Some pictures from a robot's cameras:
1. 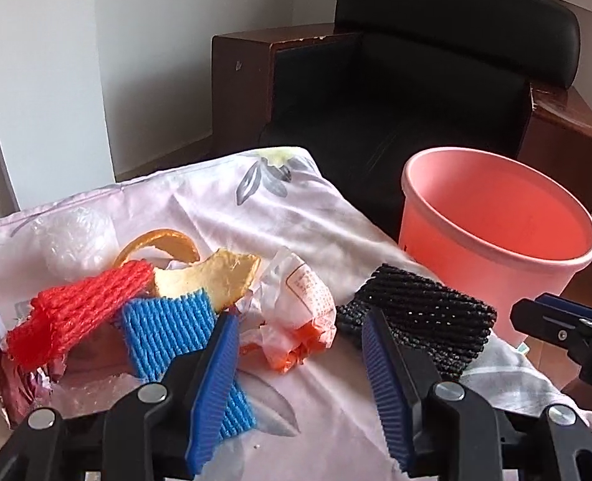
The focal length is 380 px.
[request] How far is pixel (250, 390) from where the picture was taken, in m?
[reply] 0.219 meters
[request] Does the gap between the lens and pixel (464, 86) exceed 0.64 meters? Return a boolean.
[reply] true
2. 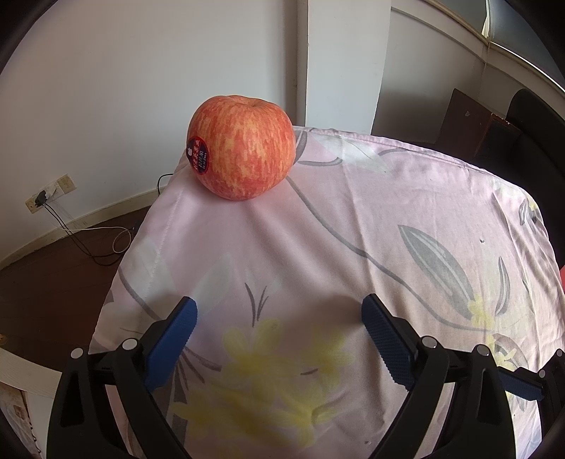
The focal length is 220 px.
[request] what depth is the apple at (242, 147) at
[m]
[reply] 0.120 meters
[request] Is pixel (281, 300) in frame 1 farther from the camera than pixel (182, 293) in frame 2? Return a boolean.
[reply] true
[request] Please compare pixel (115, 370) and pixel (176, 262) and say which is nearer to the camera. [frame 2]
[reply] pixel (115, 370)
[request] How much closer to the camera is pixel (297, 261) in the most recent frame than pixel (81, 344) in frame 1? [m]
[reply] 0.093 meters
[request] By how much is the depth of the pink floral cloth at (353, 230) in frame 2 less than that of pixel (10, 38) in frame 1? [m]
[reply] 0.373 meters
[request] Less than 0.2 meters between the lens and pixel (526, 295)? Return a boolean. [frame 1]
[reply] false
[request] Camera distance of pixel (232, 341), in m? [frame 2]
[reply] 0.104 meters
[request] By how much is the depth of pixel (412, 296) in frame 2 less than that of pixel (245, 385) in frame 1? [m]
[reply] 0.104 meters
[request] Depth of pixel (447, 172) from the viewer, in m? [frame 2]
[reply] 0.180 meters
